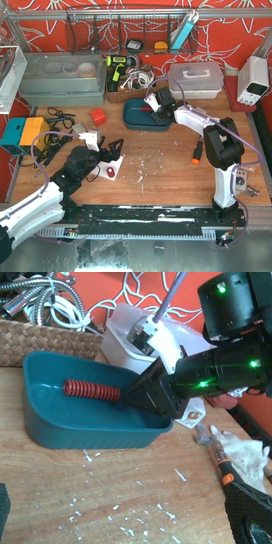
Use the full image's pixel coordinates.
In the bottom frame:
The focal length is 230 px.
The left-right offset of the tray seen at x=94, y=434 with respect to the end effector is 3.1 cm left.
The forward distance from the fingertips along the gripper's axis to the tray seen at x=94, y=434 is 19.1 cm.
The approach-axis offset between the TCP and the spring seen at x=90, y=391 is 32.0 cm.
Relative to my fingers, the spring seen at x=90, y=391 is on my left.
